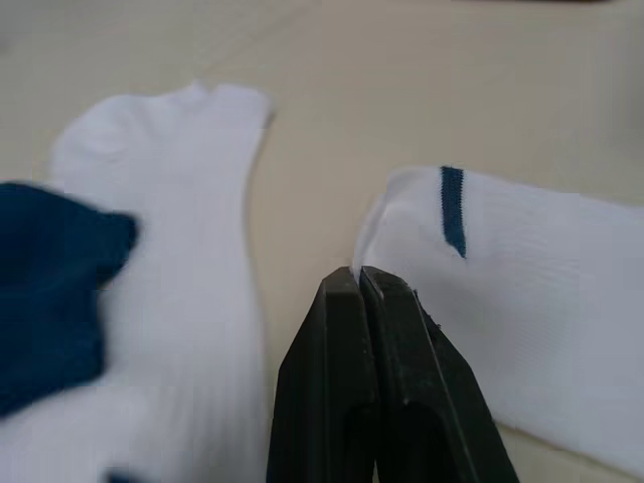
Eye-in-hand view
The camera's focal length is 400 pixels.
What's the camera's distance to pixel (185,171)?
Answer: Approximately 15.8 cm.
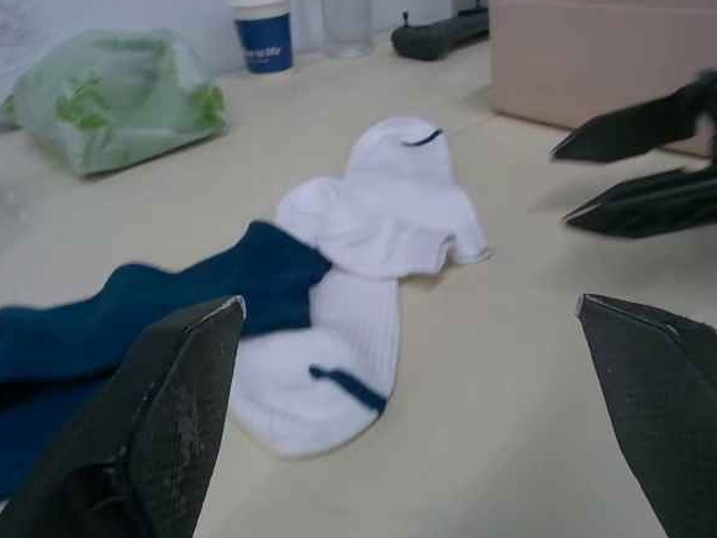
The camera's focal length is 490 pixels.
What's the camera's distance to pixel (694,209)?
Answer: Approximately 18.9 cm.
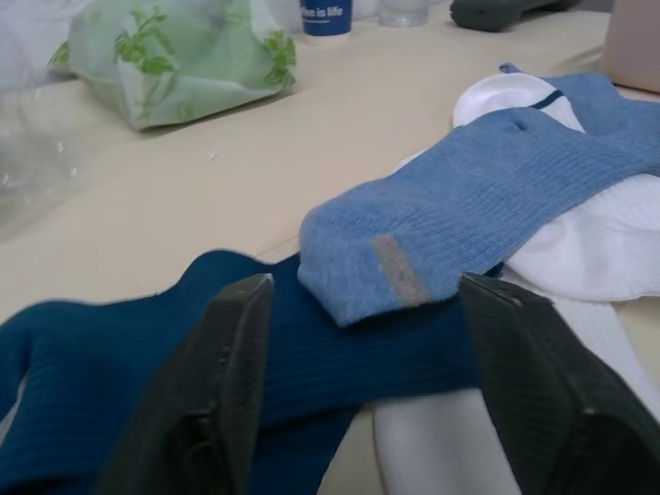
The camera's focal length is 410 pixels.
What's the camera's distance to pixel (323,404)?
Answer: Approximately 10.9 cm.
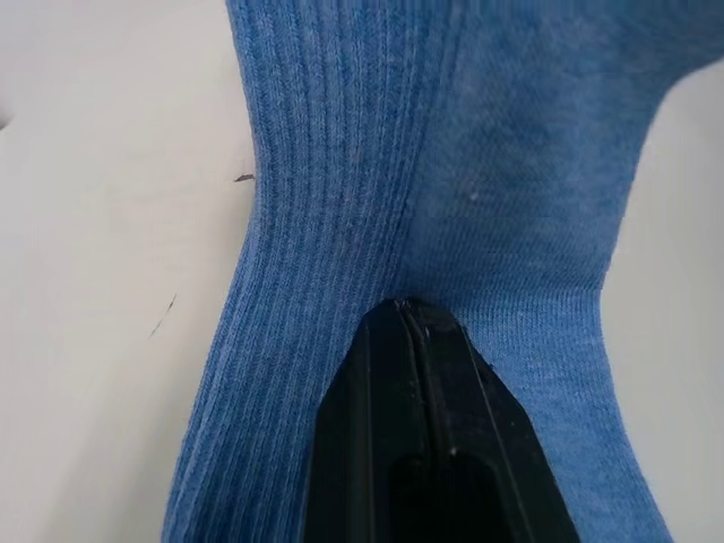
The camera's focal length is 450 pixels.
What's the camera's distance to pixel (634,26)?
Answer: Approximately 6.5 cm.
